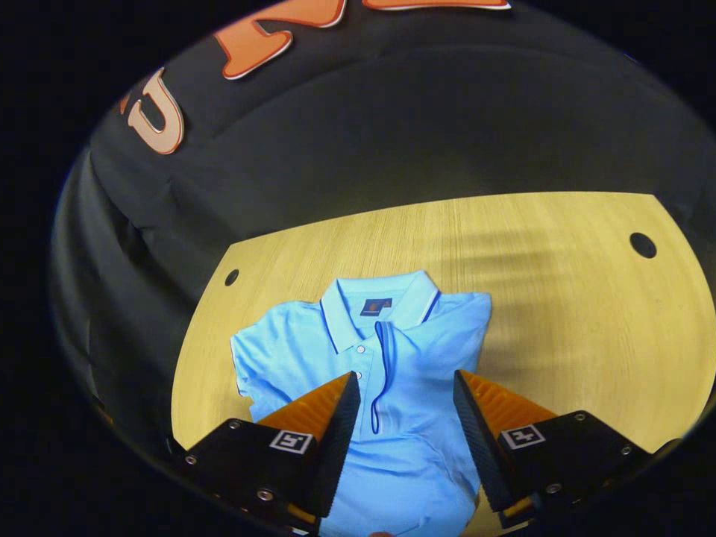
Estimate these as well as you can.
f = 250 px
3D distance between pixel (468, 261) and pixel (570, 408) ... 22.8 centimeters
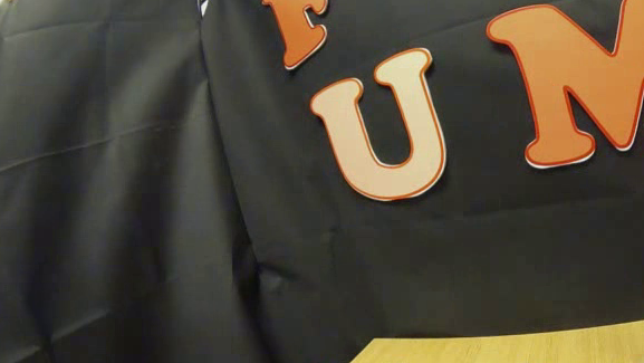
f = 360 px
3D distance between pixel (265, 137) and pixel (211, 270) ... 40.5 centimeters
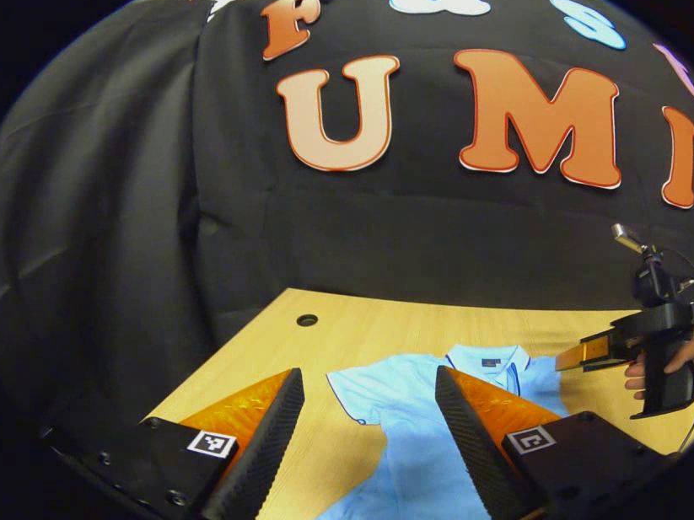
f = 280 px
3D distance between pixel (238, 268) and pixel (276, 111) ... 51.3 centimeters
